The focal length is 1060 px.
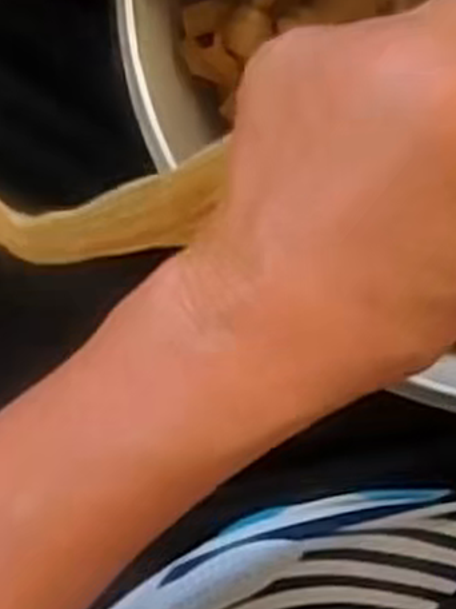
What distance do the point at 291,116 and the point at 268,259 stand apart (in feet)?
0.116

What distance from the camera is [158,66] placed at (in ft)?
1.239

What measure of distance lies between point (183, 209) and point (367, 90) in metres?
0.083

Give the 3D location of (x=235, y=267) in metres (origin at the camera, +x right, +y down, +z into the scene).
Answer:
(0.002, -0.009, 0.250)

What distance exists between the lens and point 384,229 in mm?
232

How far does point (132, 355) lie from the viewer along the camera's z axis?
254 millimetres

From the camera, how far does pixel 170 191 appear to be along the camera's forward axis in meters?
0.302

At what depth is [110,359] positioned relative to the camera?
0.258m

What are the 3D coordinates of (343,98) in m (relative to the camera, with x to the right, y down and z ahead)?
(0.026, -0.047, 0.239)

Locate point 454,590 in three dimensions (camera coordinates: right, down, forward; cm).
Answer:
(6.2, 7.8, 29.3)

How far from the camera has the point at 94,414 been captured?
0.827ft

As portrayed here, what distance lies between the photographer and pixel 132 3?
0.359m

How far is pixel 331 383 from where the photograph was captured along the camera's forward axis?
24.6 cm

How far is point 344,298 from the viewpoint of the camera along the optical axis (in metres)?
0.237
